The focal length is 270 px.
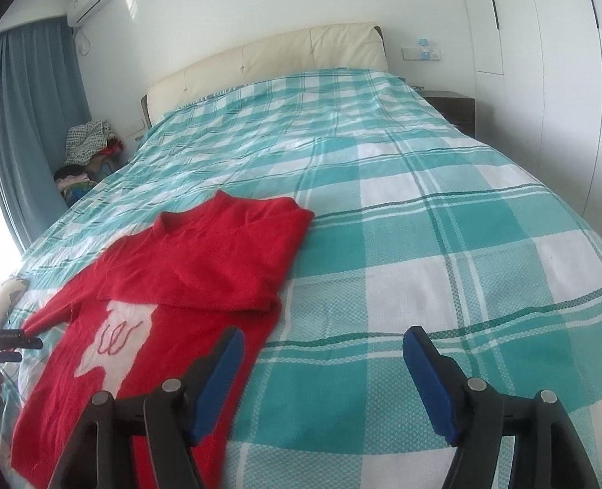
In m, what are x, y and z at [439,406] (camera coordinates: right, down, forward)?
(0.044, 0.052, 0.067)

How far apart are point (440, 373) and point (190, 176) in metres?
0.729

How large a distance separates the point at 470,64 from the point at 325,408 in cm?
203.0

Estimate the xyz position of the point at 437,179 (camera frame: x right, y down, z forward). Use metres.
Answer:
(0.176, -0.087, 0.314)

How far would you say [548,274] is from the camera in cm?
16.1

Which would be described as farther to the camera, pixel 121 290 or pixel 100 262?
pixel 100 262

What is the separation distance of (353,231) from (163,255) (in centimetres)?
27.2

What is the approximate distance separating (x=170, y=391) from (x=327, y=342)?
15.0 centimetres

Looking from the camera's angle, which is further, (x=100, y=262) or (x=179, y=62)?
(x=179, y=62)

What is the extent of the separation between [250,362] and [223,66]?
67.81 inches

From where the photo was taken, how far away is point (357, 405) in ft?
0.481

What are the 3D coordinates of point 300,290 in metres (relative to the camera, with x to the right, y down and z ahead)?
(-0.001, 0.044, 0.254)

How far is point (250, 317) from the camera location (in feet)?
0.780

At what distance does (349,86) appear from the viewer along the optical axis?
1.168 meters

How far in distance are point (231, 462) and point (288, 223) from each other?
0.245 meters

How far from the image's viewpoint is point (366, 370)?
16.8 centimetres

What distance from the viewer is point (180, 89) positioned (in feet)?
4.791

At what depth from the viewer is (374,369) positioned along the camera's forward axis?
0.547 ft

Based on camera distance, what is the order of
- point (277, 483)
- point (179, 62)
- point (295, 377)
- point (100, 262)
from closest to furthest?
1. point (277, 483)
2. point (295, 377)
3. point (100, 262)
4. point (179, 62)

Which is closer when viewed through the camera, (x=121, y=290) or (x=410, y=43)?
(x=121, y=290)

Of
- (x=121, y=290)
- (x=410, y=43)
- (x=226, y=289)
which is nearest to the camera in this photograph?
(x=226, y=289)

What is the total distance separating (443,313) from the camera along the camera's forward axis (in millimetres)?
187

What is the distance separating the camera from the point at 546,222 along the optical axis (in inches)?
7.61
